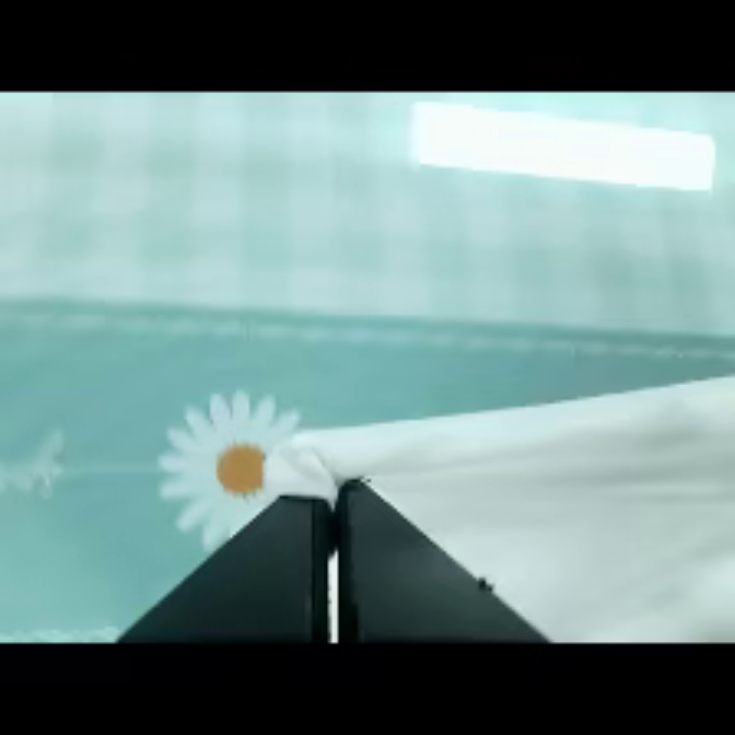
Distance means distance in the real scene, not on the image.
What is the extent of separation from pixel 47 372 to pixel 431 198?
0.35 metres

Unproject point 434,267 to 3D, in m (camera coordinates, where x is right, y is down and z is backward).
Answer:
(0.078, -0.095, -0.664)

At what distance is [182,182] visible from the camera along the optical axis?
25.23 inches

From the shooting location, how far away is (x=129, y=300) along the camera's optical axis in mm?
592

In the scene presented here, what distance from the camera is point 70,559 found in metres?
0.52

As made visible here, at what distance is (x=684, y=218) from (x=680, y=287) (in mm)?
75

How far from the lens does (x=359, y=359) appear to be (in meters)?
0.62

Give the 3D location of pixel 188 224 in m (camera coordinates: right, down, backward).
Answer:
(-0.122, -0.124, -0.627)

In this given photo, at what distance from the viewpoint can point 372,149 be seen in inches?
27.32

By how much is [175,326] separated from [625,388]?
37.4 cm

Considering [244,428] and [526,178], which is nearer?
[244,428]

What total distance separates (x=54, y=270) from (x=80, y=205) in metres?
0.06

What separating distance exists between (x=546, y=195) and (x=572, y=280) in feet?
0.28

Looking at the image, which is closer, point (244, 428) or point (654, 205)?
point (244, 428)

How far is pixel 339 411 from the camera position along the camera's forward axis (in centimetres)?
59.9

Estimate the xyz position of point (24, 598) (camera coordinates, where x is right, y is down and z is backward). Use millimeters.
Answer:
(-205, 142, -510)

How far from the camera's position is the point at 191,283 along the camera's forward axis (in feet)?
2.00

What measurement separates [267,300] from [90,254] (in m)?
0.14

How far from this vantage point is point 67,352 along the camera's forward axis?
1.864 ft

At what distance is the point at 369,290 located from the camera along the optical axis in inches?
25.28
